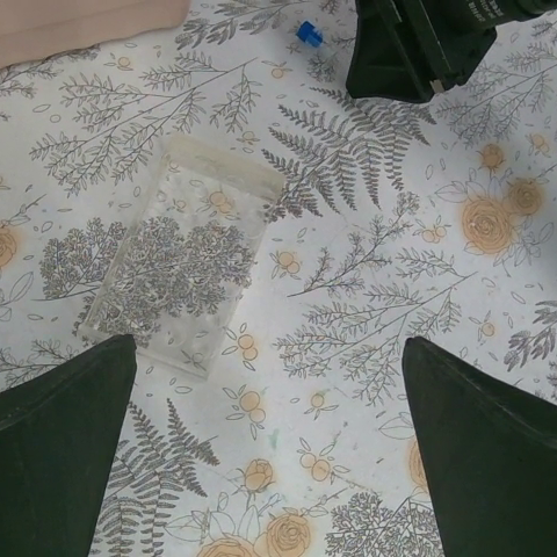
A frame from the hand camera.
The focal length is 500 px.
For the fingertips to be even with the floral table cover @ (522, 219), the arm must advance 194 millimeters.
Compared with the fingertips, the blue cap @ (306, 34) sits off to the side by 23 millimeters to the right.
To grasp the floral table cover @ (522, 219), the jaws have to slide right.
Depth-wise, along the approach, the blue cap @ (306, 34) lies in front of the fingers by 291 millimeters.
